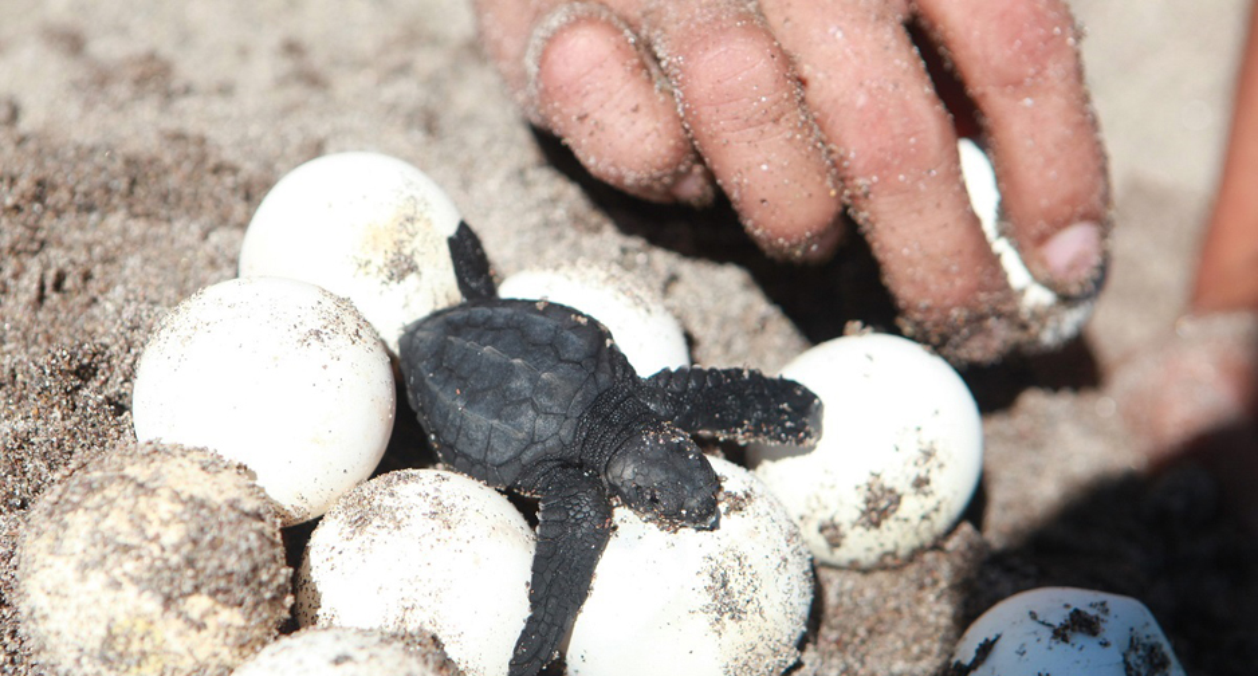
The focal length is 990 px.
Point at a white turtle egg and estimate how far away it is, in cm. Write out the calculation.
Location: (271, 388)
Edge pixels: (150, 337), (386, 439)
Apparent size = sqrt((386 - 150)^2 + (439 - 337)^2) = 257 px
Physical size ≈ 4.0 cm
Depth = focal length * physical size / apparent size = 990 * 4.0 / 257 = 15.4 cm
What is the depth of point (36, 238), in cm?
19.1
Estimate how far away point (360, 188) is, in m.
0.184
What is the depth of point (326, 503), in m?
0.160
